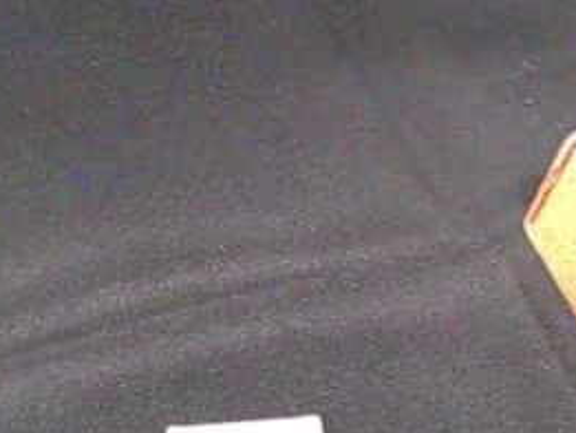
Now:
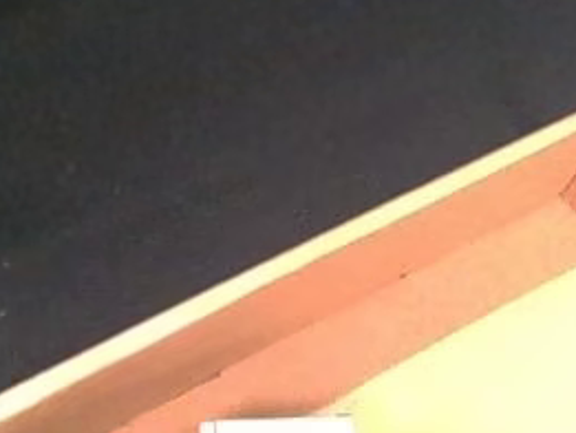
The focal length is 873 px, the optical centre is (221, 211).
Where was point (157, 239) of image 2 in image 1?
out of view
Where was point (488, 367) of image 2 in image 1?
out of view
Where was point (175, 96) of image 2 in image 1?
out of view
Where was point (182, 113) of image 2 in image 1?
out of view
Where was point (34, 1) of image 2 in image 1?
out of view
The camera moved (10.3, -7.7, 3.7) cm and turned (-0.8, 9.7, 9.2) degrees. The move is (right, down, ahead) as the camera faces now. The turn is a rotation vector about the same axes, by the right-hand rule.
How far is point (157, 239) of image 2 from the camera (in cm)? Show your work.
In image 1: out of view, so can't triangulate
Depth by eye ≈ 26.1 cm
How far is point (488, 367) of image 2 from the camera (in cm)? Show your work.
In image 1: out of view, so can't triangulate
Depth by eye ≈ 24.5 cm
